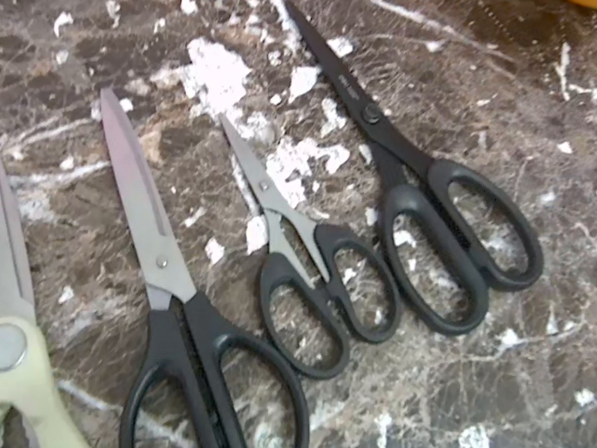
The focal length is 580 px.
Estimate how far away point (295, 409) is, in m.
0.211
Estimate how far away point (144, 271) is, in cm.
22.6
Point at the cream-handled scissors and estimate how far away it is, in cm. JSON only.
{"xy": [7, 376], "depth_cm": 19.6}
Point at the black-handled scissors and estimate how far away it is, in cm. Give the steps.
Location: (412, 200)
Edges: (303, 13), (487, 291)
Size in the image = √((487 − 303)² + (291 − 13)²) = 333 px
Physical size ≈ 15.4 cm
Distance = focal length × physical size / size in the image = 580 × 15.4 / 333 = 26.8 cm
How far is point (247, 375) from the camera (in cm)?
22.2
